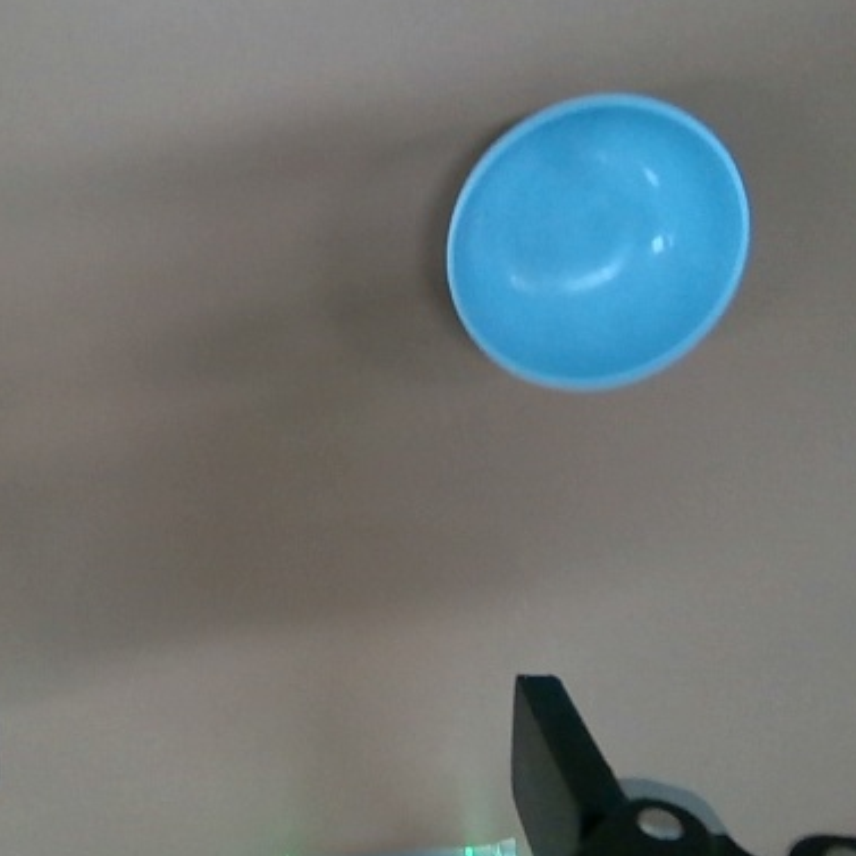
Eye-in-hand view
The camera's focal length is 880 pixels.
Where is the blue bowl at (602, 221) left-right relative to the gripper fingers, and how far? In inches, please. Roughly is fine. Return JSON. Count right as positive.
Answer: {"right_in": 6}
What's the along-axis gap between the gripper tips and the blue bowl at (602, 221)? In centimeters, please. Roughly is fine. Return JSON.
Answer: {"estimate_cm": 27}
